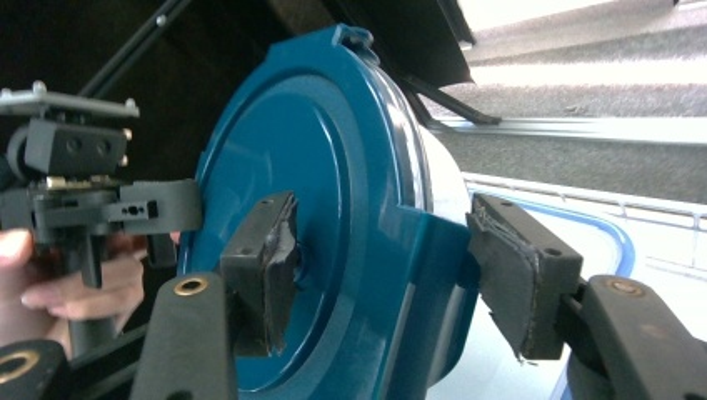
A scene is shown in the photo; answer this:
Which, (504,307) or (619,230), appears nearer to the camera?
(504,307)

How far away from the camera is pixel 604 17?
1388 millimetres

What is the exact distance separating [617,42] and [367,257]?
1.649 m

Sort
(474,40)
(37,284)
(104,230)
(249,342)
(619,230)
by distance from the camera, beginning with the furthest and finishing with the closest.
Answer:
(474,40)
(37,284)
(104,230)
(619,230)
(249,342)

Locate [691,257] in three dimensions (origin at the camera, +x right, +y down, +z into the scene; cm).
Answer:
(31.5, 5.4, 33.5)

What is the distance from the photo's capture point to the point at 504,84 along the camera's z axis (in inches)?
59.94

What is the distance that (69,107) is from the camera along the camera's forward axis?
0.219m

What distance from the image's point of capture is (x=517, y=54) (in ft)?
5.124

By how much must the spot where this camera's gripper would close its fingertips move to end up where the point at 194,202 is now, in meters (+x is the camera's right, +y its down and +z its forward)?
(-0.089, -0.005, 0.071)

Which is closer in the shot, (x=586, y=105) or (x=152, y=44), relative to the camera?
(x=152, y=44)

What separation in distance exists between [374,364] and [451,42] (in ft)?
4.419

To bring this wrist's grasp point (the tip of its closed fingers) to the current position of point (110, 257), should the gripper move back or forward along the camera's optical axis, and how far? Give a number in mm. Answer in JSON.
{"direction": "forward", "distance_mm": 113}

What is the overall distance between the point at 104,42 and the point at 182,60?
187 millimetres

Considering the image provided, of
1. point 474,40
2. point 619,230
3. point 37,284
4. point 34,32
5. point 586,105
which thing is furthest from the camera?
point 474,40

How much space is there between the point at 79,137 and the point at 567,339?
0.266 m

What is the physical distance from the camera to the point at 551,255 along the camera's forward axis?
0.219 feet

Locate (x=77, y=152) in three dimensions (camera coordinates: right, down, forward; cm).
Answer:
(-17.0, -2.9, 22.2)

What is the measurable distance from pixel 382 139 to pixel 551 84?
1.556 metres

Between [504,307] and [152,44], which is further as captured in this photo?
[152,44]

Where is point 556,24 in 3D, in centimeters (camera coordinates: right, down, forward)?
(85.7, -74.1, 151.7)

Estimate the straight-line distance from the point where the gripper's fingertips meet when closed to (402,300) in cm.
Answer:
3.9

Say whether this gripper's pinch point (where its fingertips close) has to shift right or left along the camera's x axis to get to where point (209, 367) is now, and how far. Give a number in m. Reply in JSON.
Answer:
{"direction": "left", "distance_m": 0.028}

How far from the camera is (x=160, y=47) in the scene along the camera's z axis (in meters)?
0.978

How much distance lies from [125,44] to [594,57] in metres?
1.529

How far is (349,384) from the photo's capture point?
0.082m

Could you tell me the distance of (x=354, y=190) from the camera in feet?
0.296

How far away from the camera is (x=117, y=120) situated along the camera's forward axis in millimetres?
258
